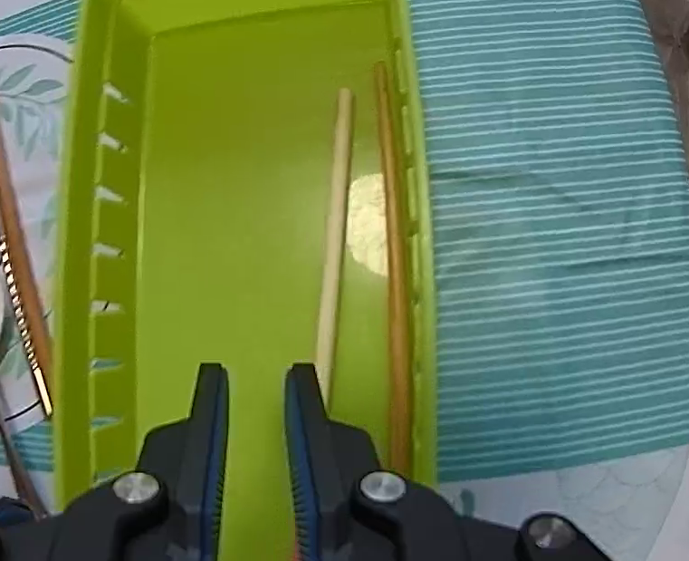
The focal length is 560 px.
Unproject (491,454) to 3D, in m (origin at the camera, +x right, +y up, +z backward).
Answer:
(0.053, -0.061, -0.185)

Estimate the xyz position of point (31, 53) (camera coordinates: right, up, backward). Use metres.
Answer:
(-0.154, 0.113, -0.227)

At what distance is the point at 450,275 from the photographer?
19.3 centimetres

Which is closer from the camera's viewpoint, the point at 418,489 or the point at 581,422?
the point at 418,489

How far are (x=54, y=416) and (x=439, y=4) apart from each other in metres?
0.209

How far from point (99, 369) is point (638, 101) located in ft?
0.740

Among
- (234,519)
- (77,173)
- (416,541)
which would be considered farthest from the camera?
(234,519)

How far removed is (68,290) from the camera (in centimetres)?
16.2

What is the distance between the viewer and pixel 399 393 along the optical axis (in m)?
0.182

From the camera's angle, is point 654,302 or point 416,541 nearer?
point 416,541

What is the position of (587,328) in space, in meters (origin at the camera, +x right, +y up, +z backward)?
(0.087, -0.018, -0.185)

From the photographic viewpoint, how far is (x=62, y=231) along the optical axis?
162mm

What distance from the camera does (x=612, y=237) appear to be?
0.187 m

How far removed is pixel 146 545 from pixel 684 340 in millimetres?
190

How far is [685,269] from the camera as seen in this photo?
0.181 meters

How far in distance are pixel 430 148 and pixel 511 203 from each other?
1.41 inches

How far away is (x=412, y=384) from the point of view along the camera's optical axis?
7.16 inches

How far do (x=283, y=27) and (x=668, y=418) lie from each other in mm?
213

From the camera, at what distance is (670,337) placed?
0.180 metres

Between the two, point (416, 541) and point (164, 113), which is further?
point (164, 113)

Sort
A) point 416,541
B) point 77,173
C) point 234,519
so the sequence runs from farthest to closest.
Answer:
point 234,519 > point 77,173 > point 416,541

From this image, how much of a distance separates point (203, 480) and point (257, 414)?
0.109 meters

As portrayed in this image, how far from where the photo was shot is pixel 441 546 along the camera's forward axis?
0.234 feet
